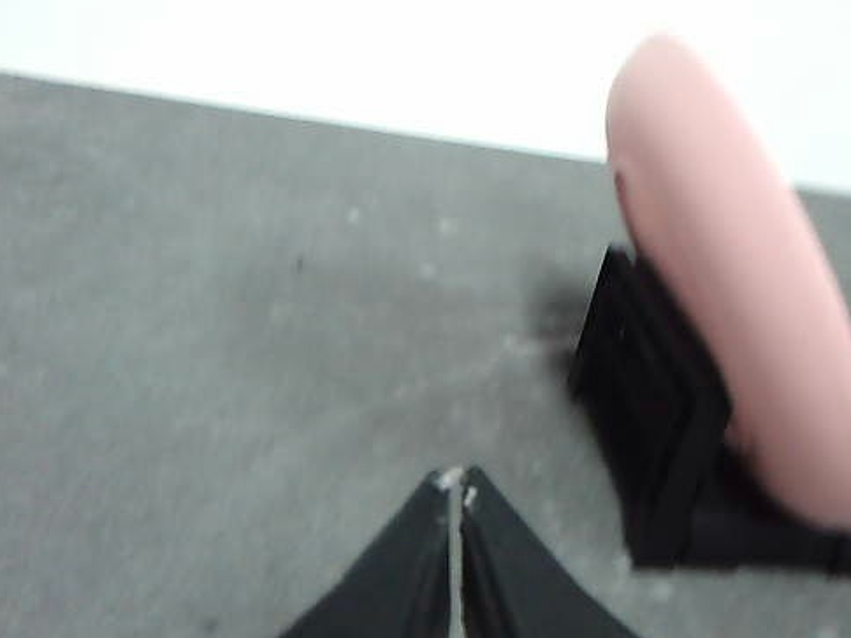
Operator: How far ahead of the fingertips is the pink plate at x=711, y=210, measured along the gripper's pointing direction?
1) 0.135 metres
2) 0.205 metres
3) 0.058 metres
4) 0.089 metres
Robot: 1
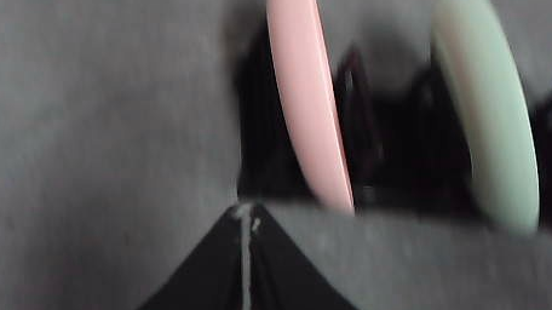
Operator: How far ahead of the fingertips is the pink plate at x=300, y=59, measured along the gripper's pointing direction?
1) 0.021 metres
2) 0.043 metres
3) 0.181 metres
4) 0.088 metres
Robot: 3
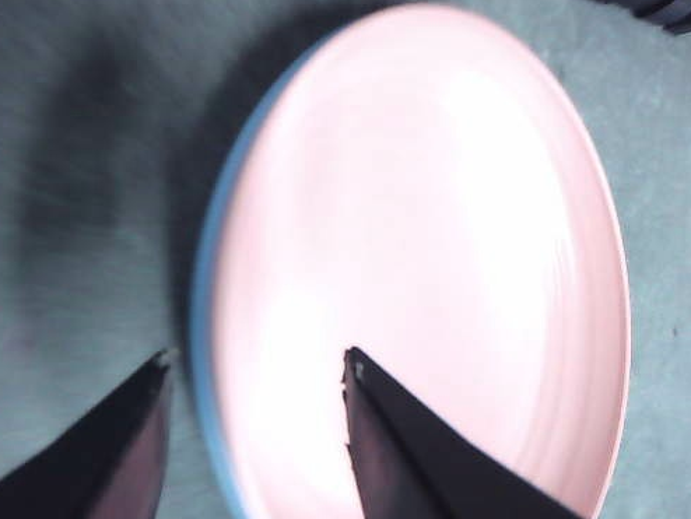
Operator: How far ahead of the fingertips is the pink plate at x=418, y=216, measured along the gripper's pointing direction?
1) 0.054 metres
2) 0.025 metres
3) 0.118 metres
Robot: 3
